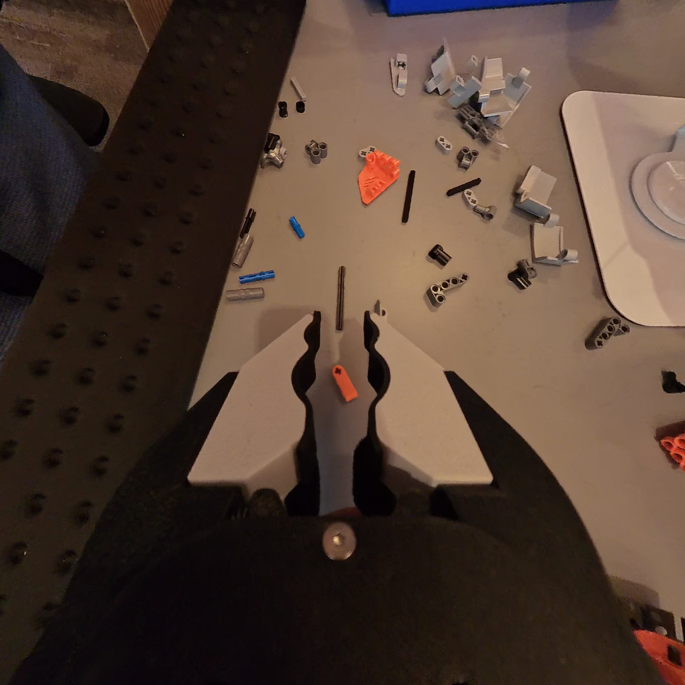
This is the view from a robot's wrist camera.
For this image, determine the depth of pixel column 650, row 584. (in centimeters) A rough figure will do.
18 centimeters
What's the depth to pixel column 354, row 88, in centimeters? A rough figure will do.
25 centimeters
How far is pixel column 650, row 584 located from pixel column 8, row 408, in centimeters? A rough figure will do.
38 centimeters
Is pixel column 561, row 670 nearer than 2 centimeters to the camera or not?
nope
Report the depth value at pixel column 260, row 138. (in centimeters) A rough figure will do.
22 centimeters
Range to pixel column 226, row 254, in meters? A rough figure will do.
0.19 meters
